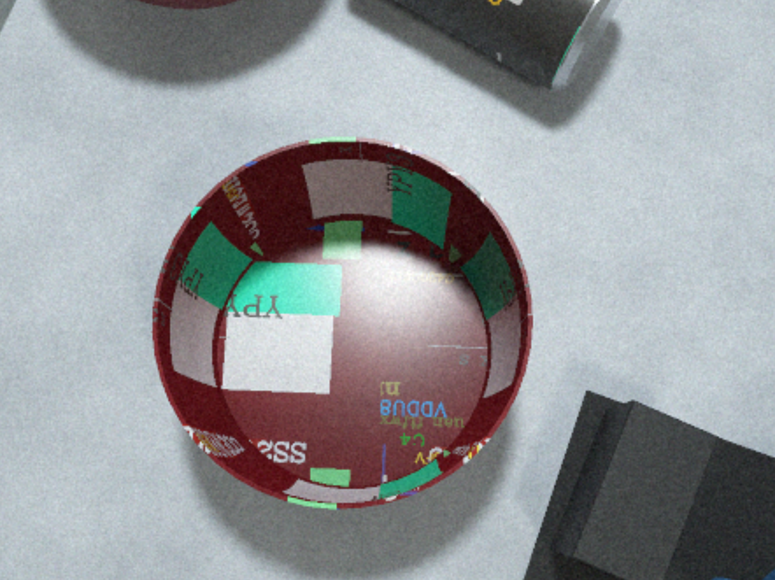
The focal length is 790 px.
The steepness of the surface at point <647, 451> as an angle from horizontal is 0 degrees.
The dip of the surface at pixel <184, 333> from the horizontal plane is 86 degrees.
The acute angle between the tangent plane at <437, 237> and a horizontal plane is 78 degrees.
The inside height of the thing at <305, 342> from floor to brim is 3 inches.
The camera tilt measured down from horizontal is 75 degrees.
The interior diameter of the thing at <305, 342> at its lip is 6 inches.
